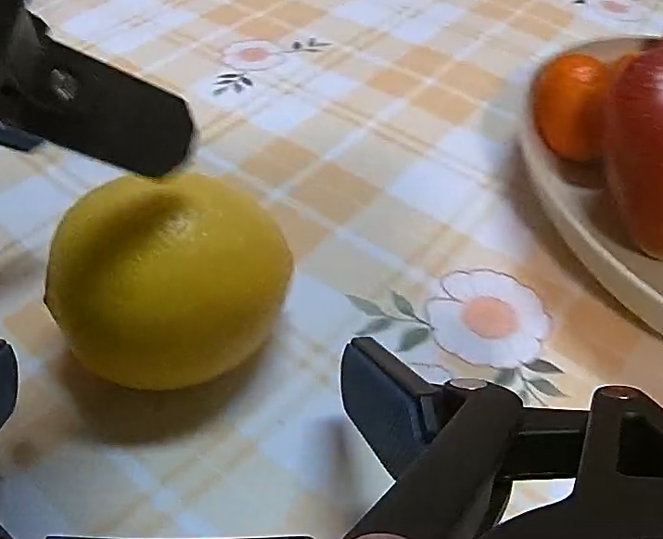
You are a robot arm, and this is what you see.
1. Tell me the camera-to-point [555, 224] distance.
8.5 inches or so.
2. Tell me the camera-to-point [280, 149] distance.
10.3 inches or so.
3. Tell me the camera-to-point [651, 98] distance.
7.7 inches or so.
